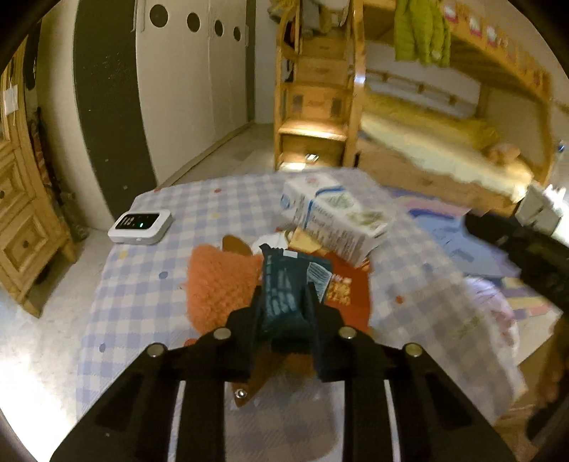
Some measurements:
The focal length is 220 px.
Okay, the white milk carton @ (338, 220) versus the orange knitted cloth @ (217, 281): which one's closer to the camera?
The orange knitted cloth
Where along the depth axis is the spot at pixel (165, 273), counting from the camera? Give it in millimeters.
~206 mm
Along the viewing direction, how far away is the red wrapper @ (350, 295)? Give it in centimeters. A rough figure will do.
~15 cm
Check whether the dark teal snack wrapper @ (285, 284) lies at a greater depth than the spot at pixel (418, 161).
No
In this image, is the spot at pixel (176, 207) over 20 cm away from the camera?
Yes
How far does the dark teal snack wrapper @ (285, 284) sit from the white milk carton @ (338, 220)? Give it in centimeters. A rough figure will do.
~9 cm
